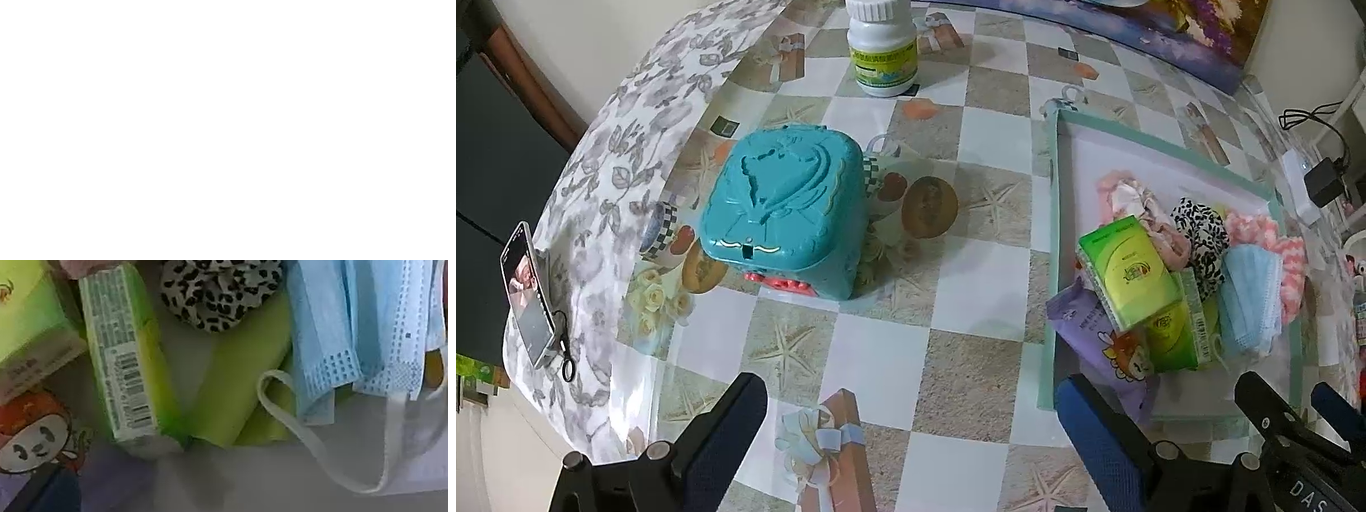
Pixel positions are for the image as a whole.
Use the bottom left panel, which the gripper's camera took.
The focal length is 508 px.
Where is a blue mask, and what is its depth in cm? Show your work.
Pixel: (365, 274)
Endpoints: (292, 317), (445, 335)
Apparent size = √((445 - 292)² + (335 - 317)²) = 154 px
Actual size ≈ 5.5 cm
Depth = focal length · actual size / apparent size = 508 · 5.5 / 154 = 18.1 cm
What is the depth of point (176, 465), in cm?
19.5
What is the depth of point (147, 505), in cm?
18.9
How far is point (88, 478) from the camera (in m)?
0.172
